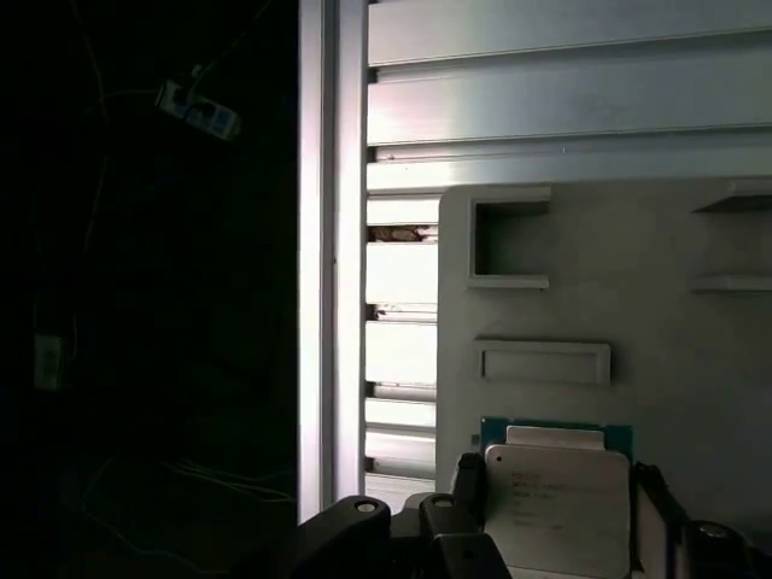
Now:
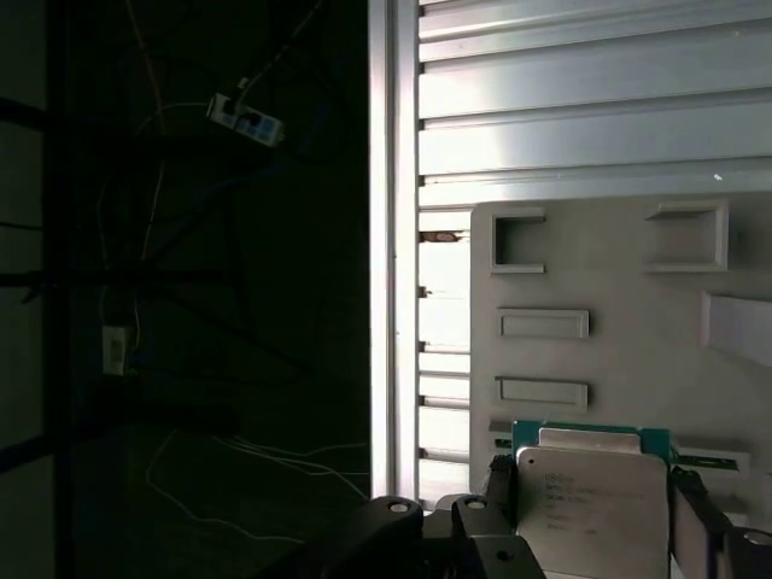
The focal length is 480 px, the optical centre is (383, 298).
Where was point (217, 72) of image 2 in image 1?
[168, 57]
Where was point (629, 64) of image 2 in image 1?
out of view
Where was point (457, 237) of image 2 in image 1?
[421, 235]
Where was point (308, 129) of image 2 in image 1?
[267, 122]
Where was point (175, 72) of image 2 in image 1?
[121, 56]
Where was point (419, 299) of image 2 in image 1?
[366, 323]
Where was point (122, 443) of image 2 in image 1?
[55, 466]
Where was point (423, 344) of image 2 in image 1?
[373, 385]
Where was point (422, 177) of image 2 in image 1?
[373, 150]
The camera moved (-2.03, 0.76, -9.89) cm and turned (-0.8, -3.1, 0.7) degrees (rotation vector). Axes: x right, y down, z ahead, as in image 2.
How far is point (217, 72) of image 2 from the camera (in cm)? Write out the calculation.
Same point in image 1: (168, 57)
Lens distortion: small
With the camera's turn undone = (168, 57) rotated by (0.8, 3.1, -0.7) degrees = (194, 57)
Disparity in x = 194 - 217 = -23 px
Pixels from centre = 194 - 383 = -189 px
Depth = (focal length * move right - pixels from centre * move ahead) / disparity = (480 * (-2.03) - (-189) * (-9.89)) / (-23) = (-974.4 - 1869.21) / (-23) = -2843.61 / (-23) = 123.6 cm
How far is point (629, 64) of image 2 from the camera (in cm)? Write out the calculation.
Same point in image 1: out of view, so can't triangulate
Depth by eye: about 29.2 cm
